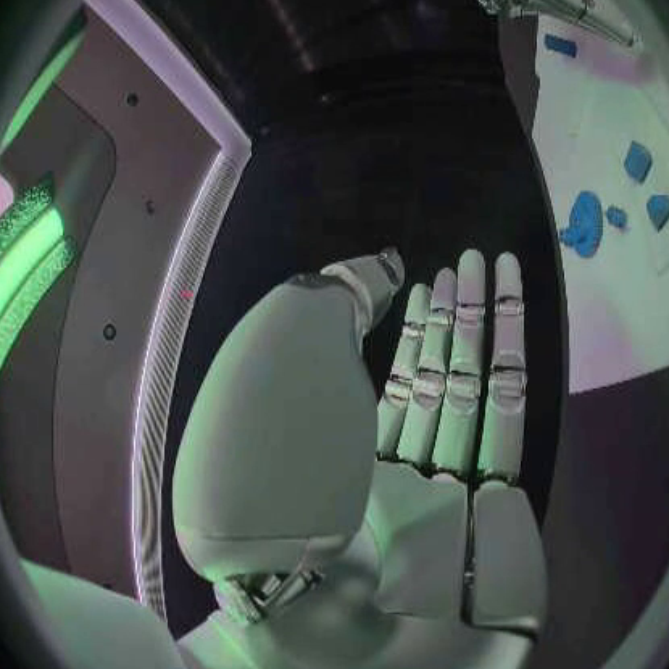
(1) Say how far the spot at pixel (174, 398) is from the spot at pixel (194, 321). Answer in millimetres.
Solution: 455
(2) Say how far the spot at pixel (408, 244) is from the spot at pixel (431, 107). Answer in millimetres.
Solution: 729
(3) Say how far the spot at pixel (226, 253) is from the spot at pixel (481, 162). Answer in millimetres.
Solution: 1453
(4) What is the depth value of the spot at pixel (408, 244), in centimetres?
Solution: 76.5
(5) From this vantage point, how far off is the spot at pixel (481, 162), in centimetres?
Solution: 67.8
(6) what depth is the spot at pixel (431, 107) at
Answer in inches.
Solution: 33.2
